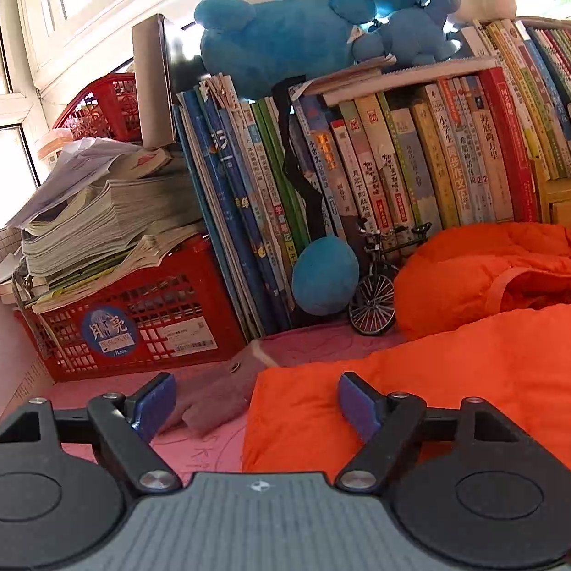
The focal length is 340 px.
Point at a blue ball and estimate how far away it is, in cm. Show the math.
Location: (325, 271)
Edge pixels: (308, 312), (343, 240)
Size in the image = sqrt((343 - 308)**2 + (312 - 240)**2) = 80 px
Actual size ~ 7.7 cm
Depth = focal length * actual size / size in the image = 340 * 7.7 / 80 = 32.7 cm
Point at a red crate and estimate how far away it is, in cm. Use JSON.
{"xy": [167, 315], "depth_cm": 39.1}
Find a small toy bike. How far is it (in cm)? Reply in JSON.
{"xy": [371, 311], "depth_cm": 33.0}
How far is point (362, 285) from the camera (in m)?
0.344
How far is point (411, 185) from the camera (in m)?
0.333
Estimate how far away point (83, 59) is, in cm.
48.9
